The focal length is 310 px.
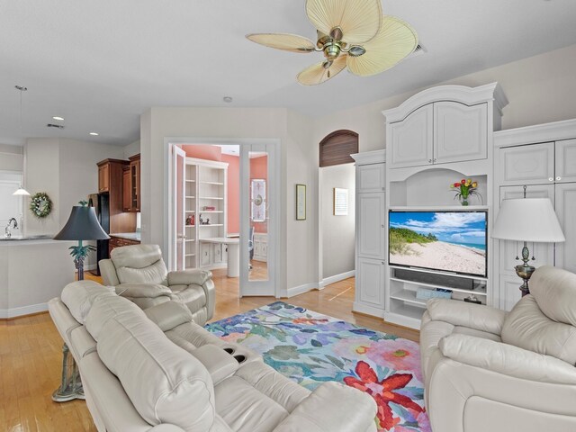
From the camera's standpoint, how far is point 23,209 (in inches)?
259

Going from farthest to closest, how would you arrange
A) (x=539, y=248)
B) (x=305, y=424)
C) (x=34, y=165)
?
(x=34, y=165)
(x=539, y=248)
(x=305, y=424)

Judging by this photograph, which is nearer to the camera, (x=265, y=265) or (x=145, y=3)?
(x=145, y=3)

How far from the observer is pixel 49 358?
9.32 feet

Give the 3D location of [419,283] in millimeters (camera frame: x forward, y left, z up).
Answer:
(3502, -1511, -768)

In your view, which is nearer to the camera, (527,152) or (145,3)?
(145,3)

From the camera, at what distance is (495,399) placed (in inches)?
57.6

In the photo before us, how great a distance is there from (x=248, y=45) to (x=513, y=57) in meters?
2.72

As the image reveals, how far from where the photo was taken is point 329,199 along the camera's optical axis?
570 cm

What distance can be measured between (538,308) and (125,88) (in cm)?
478

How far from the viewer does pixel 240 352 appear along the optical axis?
1.86m

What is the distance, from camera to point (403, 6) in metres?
2.38

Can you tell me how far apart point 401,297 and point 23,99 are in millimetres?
5788

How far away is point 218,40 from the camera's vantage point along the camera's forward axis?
284cm

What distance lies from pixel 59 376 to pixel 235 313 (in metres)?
1.91

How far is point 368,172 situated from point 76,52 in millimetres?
3490

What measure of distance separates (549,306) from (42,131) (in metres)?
7.88

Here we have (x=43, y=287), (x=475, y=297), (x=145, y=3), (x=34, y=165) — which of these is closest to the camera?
(x=145, y=3)

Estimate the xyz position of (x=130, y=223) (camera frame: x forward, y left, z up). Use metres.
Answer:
(6.82, 3.53, -0.17)

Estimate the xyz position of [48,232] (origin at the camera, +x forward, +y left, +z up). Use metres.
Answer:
(6.50, 5.10, -0.35)

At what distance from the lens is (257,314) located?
394cm

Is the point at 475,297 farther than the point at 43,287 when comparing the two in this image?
No

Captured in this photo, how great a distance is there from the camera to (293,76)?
3633 mm
